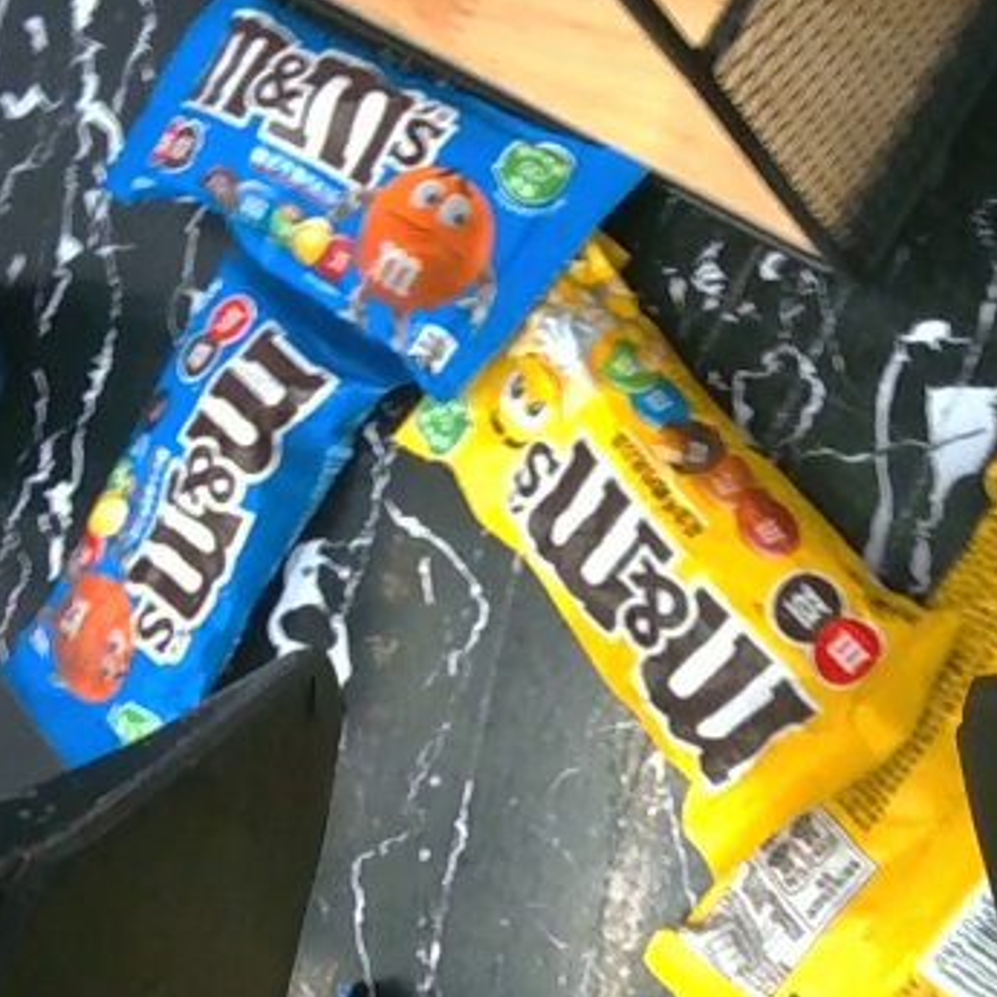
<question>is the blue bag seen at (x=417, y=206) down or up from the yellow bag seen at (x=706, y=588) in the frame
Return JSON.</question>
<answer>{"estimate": "up"}</answer>
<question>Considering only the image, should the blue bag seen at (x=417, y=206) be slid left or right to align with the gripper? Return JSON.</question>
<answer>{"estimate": "right"}</answer>
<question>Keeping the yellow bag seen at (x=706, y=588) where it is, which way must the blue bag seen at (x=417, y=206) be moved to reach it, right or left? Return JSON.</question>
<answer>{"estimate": "right"}</answer>
